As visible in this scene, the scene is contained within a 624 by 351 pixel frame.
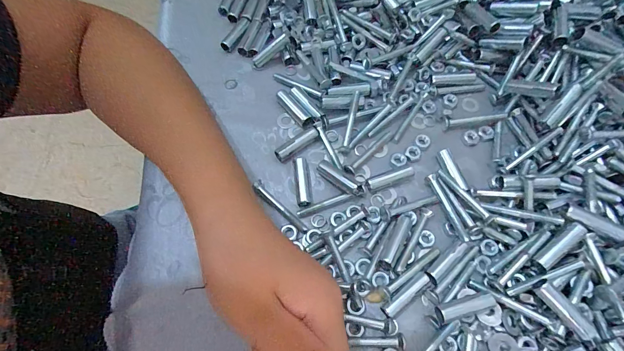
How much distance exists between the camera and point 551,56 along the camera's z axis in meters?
0.275

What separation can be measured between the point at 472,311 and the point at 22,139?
56.09 inches

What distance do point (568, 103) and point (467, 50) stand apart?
0.325ft

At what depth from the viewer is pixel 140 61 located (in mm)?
234

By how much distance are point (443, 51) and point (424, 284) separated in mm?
217

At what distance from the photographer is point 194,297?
225 mm

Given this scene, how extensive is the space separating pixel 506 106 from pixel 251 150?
0.231 meters

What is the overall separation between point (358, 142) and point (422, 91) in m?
0.083

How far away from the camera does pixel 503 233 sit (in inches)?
9.44

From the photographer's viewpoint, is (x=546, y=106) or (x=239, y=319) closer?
(x=239, y=319)

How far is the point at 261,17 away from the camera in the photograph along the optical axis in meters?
0.325

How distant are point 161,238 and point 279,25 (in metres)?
0.227

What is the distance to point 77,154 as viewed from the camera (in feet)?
3.562

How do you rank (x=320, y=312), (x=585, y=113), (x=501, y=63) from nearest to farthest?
(x=320, y=312)
(x=585, y=113)
(x=501, y=63)

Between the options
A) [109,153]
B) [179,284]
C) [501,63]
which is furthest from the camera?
[109,153]

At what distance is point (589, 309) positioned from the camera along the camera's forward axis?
8.35 inches

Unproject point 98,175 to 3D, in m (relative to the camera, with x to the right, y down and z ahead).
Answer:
(-0.713, -0.001, 1.075)

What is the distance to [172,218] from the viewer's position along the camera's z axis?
0.247 metres

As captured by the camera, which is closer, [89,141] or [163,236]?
[163,236]

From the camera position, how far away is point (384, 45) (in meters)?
0.302

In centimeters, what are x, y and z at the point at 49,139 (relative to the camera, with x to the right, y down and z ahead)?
(-90.3, -12.3, 110.4)

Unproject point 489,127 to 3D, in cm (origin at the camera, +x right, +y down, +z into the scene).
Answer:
(15.6, -4.2, 28.3)
